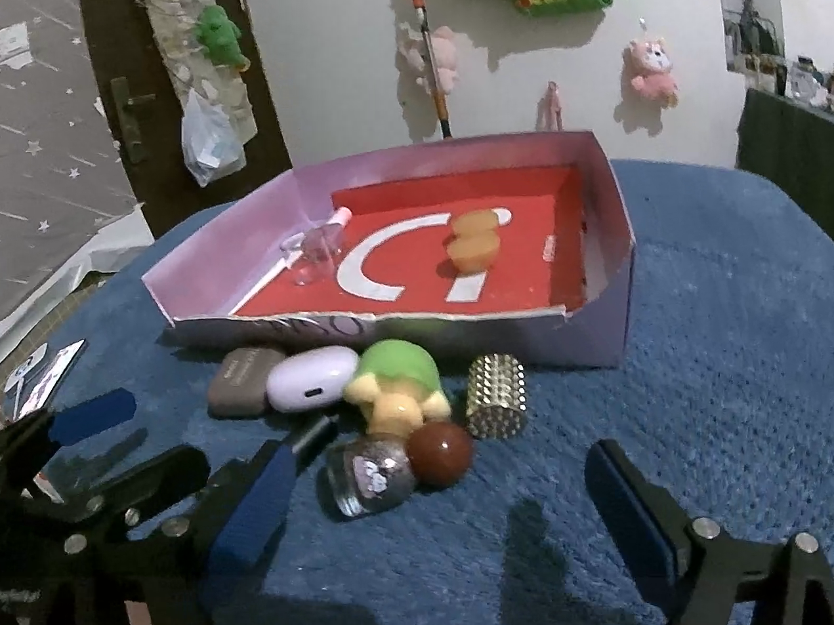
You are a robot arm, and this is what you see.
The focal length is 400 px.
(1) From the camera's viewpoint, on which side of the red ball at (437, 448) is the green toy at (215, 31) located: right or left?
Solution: left
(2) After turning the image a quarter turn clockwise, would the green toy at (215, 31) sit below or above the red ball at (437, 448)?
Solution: above
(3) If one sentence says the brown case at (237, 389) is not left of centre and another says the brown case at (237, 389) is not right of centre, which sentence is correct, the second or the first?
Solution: the second
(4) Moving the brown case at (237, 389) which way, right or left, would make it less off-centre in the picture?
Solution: right
